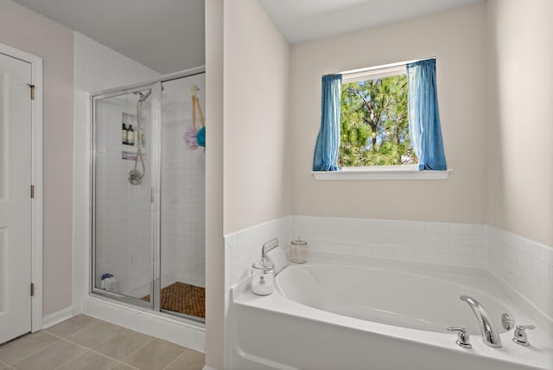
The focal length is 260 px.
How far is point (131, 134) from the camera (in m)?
2.426
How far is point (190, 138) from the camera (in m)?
2.369
